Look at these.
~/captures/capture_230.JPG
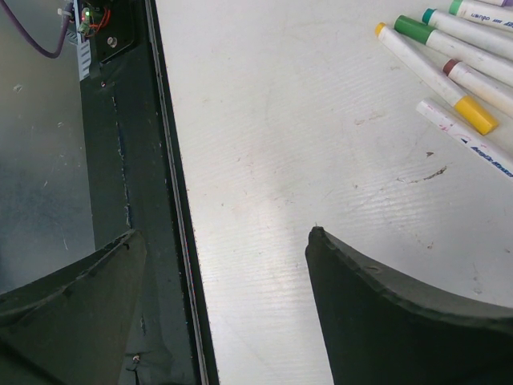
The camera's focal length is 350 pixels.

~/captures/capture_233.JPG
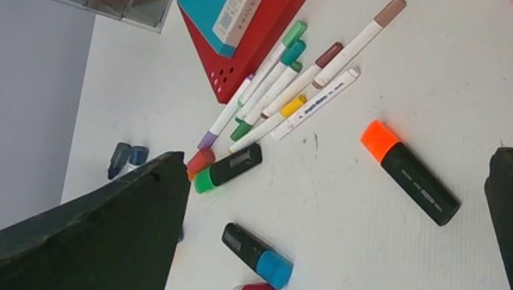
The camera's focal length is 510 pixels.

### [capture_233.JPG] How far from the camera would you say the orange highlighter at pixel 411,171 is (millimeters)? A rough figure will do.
It's roughly 399mm from the lens.

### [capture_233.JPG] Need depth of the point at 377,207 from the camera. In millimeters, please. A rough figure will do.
439mm.

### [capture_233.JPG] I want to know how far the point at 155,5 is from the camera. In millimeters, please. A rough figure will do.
775mm.

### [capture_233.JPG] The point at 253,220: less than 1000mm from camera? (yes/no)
Yes

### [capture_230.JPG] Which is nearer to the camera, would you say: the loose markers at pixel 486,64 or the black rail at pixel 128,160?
The loose markers is nearer the lens.

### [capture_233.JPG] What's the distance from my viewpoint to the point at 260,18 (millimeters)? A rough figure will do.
Somewhere near 572mm.

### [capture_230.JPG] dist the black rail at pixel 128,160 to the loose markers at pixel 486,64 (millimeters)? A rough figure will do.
roughly 366mm

